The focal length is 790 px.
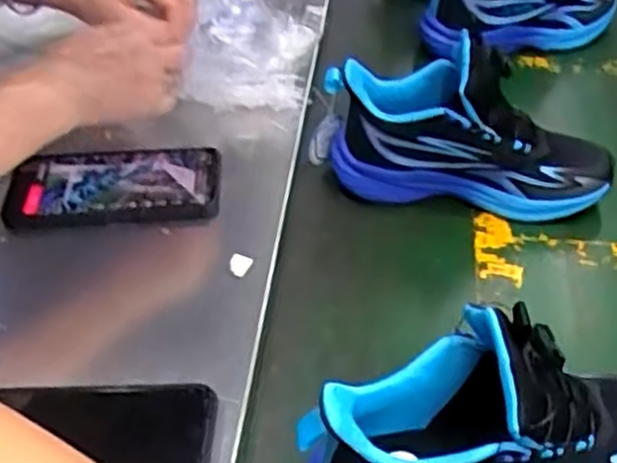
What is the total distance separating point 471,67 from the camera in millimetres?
613

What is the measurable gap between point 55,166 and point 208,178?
0.125 meters

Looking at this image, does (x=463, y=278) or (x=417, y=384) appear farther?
(x=463, y=278)

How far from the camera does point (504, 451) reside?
1.353 feet

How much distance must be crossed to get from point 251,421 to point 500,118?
0.989 ft

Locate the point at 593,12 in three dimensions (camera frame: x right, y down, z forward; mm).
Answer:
(324, -250, 863)

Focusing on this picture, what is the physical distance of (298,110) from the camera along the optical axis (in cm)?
76.2

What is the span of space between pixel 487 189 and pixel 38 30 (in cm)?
60.4

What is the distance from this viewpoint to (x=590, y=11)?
86.0cm

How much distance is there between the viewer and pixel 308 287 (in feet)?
2.056

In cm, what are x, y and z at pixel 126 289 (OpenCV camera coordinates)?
(-14.1, 4.6, 66.3)

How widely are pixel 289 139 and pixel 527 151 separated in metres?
0.231

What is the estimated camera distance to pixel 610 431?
1.527ft

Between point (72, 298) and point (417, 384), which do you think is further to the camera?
point (72, 298)

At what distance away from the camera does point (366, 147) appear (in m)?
0.668

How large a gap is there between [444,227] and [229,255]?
0.186m

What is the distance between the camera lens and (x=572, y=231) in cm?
66.7

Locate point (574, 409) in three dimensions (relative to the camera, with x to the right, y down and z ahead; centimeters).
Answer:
(15.7, 10.5, 44.9)

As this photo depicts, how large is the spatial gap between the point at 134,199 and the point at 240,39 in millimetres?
203

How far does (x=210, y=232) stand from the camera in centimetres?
64.9
